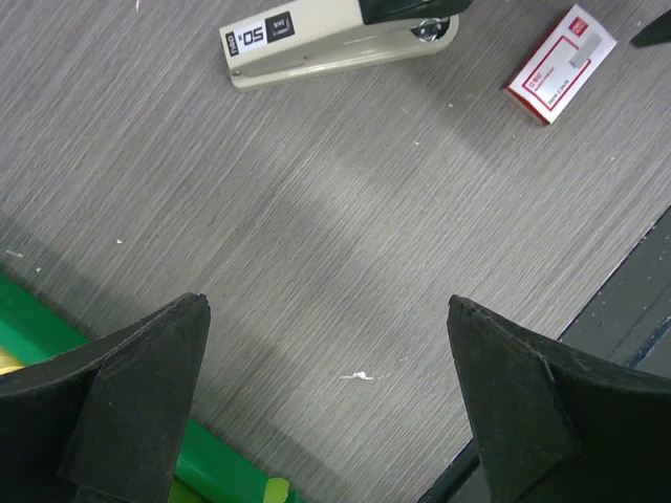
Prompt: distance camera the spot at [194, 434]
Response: 10.4 inches

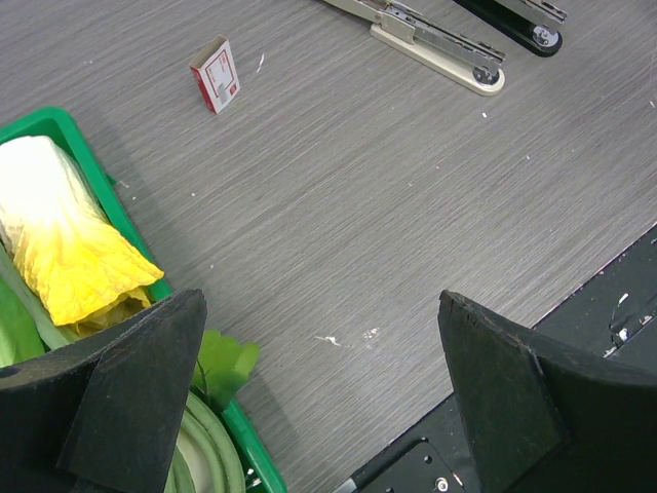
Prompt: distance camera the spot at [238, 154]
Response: 15.6 inches

